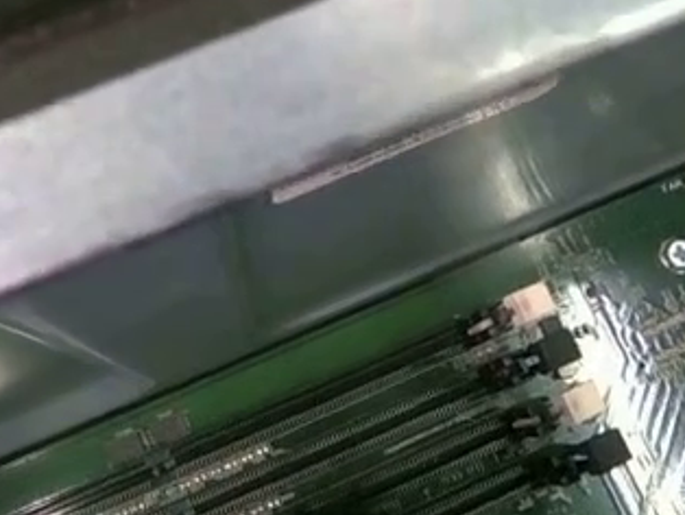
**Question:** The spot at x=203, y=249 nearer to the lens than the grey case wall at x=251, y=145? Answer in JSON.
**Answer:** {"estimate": false}

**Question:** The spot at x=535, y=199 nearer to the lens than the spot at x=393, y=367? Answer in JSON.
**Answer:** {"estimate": true}

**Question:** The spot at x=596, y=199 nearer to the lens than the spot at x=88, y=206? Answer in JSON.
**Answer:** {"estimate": false}

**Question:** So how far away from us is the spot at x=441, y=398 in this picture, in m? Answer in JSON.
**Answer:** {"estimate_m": 0.18}

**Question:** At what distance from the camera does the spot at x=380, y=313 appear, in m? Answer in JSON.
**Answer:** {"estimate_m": 0.19}

